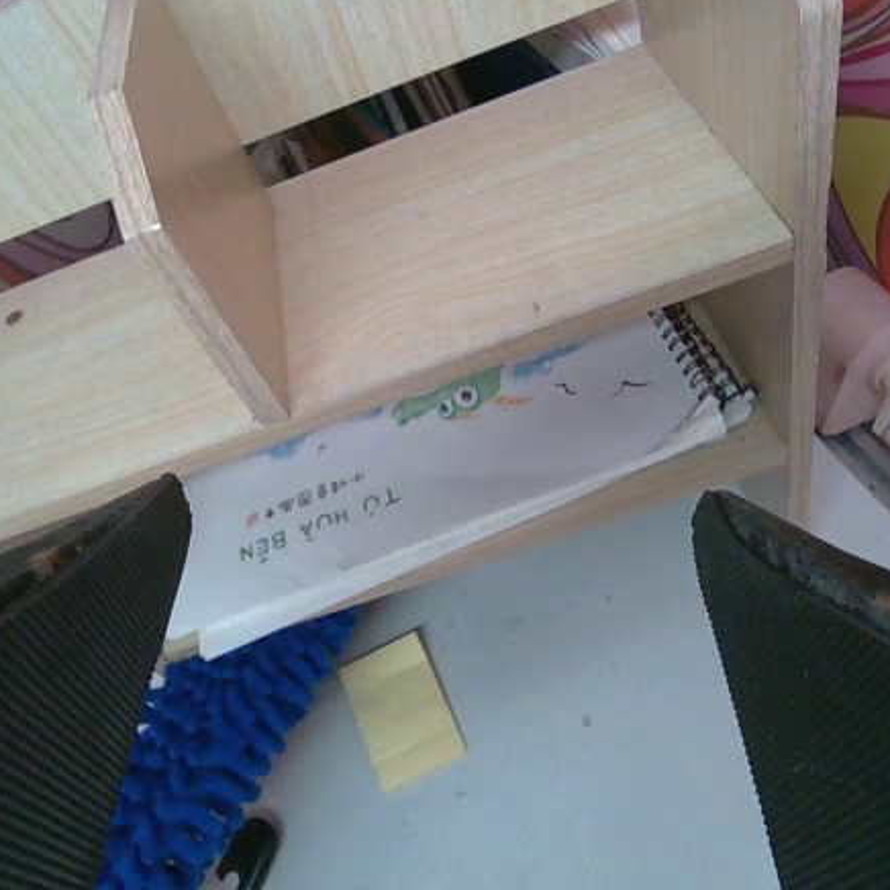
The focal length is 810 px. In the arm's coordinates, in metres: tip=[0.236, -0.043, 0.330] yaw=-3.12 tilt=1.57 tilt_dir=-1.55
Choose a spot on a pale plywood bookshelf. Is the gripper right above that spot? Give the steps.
Pale plywood bookshelf: at (603, 194)
Where the gripper would land: (644, 859)
Error right in the image ≈ 0.040 m, after correcting for the viewing angle (in raw pixels, the point is left of the landing spot)
Error up in the image ≈ 0.173 m
Image right, in the arm's axes = (cos(yaw), sin(yaw)) = (cos(-3.12), sin(-3.12)) = (-1.000, -0.022)
Image up, in the arm's axes = (-sin(yaw), cos(yaw)) = (0.022, -1.000)
Move = error right × image right + error up × image up = 0.040 × (-1.000, -0.022) + 0.173 × (0.022, -1.000) = (-0.036, -0.174) m
New position = tip + move = (0.236, -0.043) + (-0.036, -0.174) = (0.200, -0.217) m
Length of the move = √((-0.036)² + (-0.174)²) = 0.178 m
Lined up (within 0.02 m)? 0.178 ≥ 0.02, so no
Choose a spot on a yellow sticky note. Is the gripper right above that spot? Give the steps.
Yellow sticky note: at (399, 705)
Where the gripper would land: (644, 859)
Error right in the image ≈ -0.127 m
Error up in the image ≈ 0.086 m
Image right, in the arm's axes = (cos(yaw), sin(yaw)) = (cos(-3.12), sin(-3.12)) = (-1.000, -0.022)
Image up, in the arm's axes = (-sin(yaw), cos(yaw)) = (0.022, -1.000)
Move = error right × image right + error up × image up = -0.127 × (-1.000, -0.022) + 0.086 × (0.022, -1.000) = (0.129, -0.083) m
New position = tip + move = (0.236, -0.043) + (0.129, -0.083) = (0.365, -0.126) m
Length of the move = √(0.129² + (-0.083)²) = 0.153 m
Lined up (within 0.02 m)? 0.153 ≥ 0.02, so no
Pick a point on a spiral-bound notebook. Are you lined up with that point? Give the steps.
Spiral-bound notebook: at (331, 513)
Where the gripper would land: (644, 859)
Error right in the image ≈ -0.114 m
Error up in the image ≈ 0.130 m
Image right, in the arm's axes = (cos(yaw), sin(yaw)) = (cos(-3.12), sin(-3.12)) = (-1.000, -0.022)
Image up, in the arm's axes = (-sin(yaw), cos(yaw)) = (0.022, -1.000)
Move = error right × image right + error up × image up = -0.114 × (-1.000, -0.022) + 0.130 × (0.022, -1.000) = (0.117, -0.127) m
New position = tip + move = (0.236, -0.043) + (0.117, -0.127) = (0.353, -0.170) m
Length of the move = √(0.117² + (-0.127)²) = 0.173 m
Lined up (within 0.02 m)? 0.173 ≥ 0.02, so no
